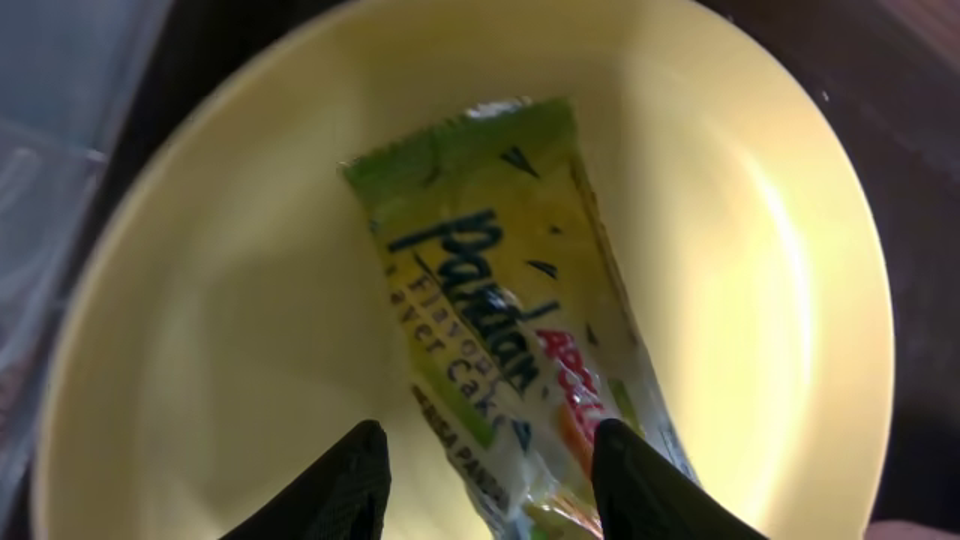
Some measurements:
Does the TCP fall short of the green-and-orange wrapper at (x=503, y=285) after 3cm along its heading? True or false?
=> false
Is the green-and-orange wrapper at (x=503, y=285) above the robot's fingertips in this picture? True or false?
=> true
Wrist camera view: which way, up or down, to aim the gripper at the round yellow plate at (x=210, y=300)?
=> up
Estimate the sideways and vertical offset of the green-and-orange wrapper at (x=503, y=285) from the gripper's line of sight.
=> 0.5cm right, then 2.8cm up
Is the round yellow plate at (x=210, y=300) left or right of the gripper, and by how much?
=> 4.7cm left
